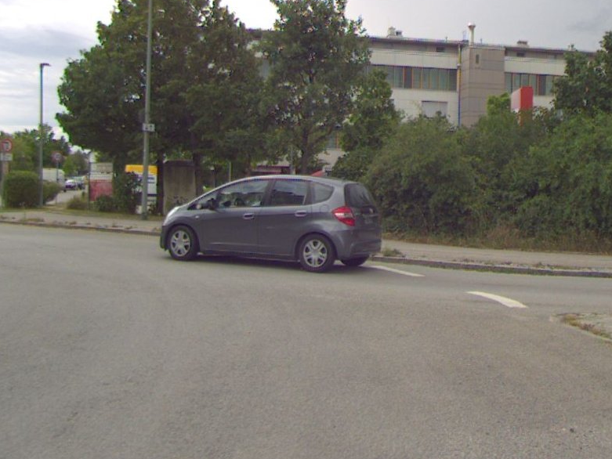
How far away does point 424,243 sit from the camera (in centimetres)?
1504

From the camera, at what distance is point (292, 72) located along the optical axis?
25247mm

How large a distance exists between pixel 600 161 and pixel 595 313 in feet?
27.7

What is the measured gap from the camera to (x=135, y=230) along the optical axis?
16.5m

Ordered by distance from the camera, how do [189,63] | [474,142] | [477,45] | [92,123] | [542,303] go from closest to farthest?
[542,303]
[474,142]
[189,63]
[92,123]
[477,45]

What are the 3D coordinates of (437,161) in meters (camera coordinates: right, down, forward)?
(2.91, -1.44, 16.82)

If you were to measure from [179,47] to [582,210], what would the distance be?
14.6 m

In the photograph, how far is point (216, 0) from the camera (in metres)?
26.2

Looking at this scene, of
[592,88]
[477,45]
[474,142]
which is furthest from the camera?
[477,45]

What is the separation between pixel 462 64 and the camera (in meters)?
69.3

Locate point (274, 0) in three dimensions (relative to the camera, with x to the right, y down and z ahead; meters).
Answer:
(-0.95, -6.73, 23.35)

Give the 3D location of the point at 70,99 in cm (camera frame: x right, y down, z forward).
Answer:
(-760, -407, 2556)

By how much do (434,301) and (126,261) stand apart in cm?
475

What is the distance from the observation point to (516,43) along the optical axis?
238ft

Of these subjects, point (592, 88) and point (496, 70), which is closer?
point (592, 88)

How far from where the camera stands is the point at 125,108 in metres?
25.9

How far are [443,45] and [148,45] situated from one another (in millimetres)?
51490

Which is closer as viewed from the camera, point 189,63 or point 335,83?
point 335,83

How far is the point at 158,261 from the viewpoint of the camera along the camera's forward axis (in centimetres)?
1114

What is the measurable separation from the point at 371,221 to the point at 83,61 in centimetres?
1657

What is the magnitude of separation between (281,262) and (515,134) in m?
9.66

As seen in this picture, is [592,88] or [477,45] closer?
[592,88]

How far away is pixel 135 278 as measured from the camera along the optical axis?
9.06 meters
